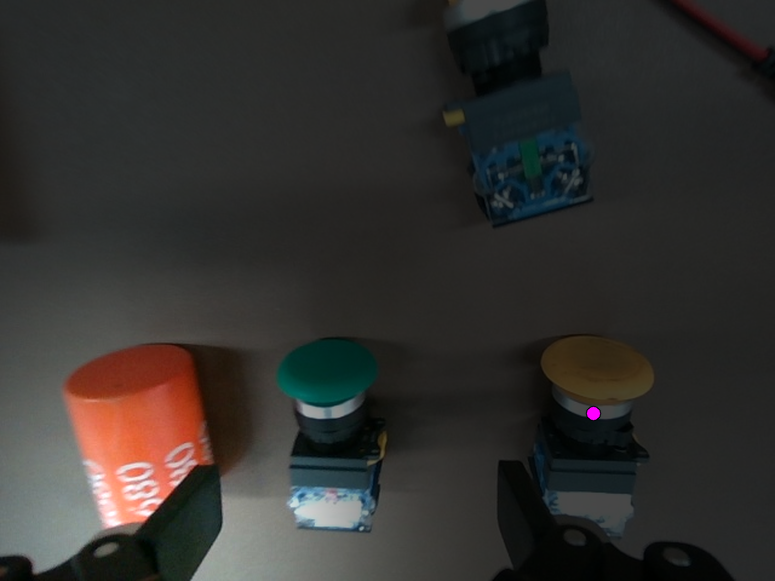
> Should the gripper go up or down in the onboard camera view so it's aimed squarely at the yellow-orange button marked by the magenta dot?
up
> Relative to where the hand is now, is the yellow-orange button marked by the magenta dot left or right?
right
